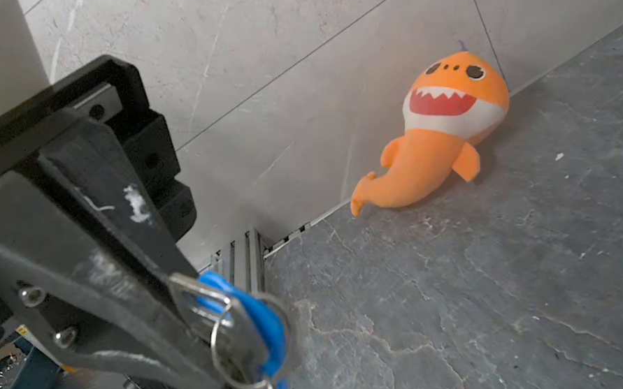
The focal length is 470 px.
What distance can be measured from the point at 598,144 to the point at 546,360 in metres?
0.24

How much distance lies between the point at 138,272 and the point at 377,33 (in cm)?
60.3

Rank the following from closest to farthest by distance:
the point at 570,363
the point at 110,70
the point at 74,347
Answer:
1. the point at 74,347
2. the point at 110,70
3. the point at 570,363

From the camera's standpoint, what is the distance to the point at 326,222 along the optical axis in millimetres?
673

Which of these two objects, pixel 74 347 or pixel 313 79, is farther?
pixel 313 79

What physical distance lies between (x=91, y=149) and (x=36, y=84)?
0.134 ft

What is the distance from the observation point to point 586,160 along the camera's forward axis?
1.613ft

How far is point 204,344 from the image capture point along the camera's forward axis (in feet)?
0.38

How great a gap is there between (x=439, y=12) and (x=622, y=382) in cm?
49.2

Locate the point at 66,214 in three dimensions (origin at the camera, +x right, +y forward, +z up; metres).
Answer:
(-0.066, 0.122, -0.005)

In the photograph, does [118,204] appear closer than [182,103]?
Yes

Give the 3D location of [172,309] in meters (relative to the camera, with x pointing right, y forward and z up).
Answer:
(-0.037, 0.122, -0.029)

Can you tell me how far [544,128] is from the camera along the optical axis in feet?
1.84

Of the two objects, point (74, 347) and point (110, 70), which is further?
point (110, 70)

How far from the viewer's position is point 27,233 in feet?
0.38

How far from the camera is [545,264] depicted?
430 mm

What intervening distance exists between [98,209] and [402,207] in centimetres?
50.7

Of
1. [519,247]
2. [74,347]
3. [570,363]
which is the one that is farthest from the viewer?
[519,247]

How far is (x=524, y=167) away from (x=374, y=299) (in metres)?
0.21

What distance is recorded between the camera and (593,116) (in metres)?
0.53

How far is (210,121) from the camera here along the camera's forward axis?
27.16 inches

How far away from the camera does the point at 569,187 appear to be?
1.569 ft

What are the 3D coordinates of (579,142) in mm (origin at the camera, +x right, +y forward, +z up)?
(280, 515, 52)
